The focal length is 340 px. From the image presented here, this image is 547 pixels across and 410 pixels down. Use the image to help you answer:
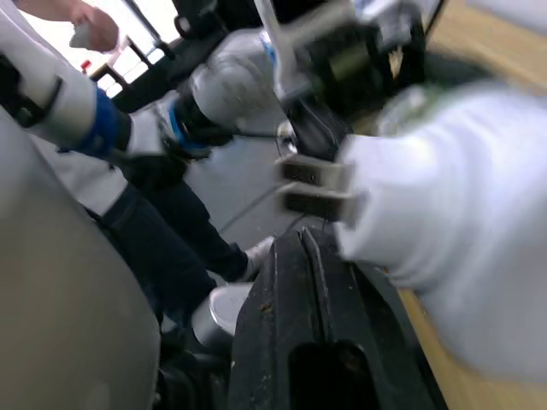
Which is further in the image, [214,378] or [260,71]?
[214,378]

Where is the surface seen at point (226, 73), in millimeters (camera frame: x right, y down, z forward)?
(-39, -105, 266)

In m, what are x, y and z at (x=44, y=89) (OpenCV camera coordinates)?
(-0.180, -0.090, 0.256)

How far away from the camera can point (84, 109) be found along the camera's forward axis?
0.283 m

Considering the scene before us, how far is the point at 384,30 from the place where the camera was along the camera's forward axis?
14.4 cm

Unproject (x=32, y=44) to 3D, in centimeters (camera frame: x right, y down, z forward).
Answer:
(-18.8, -12.4, 25.4)

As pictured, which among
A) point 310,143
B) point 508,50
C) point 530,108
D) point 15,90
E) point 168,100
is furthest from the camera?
point 508,50

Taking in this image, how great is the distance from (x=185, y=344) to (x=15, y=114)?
31.3 centimetres

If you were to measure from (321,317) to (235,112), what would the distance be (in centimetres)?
25.3

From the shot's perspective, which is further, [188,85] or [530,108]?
[188,85]

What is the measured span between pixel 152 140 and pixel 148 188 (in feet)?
0.181

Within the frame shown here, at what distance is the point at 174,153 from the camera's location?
33.7 centimetres

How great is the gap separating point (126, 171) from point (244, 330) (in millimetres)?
318

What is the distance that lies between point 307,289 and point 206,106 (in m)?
0.251

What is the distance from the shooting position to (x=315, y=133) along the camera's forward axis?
0.443 ft

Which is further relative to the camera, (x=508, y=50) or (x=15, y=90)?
(x=508, y=50)

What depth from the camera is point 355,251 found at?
7.0 cm

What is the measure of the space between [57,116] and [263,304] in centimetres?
28.1

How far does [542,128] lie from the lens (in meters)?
0.066

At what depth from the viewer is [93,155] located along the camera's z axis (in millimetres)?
314

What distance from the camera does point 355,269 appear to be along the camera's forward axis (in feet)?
0.224

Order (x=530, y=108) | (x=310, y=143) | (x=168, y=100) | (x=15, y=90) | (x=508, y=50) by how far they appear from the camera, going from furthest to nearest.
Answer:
(x=508, y=50)
(x=168, y=100)
(x=15, y=90)
(x=310, y=143)
(x=530, y=108)

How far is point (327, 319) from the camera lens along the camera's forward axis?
0.201 ft
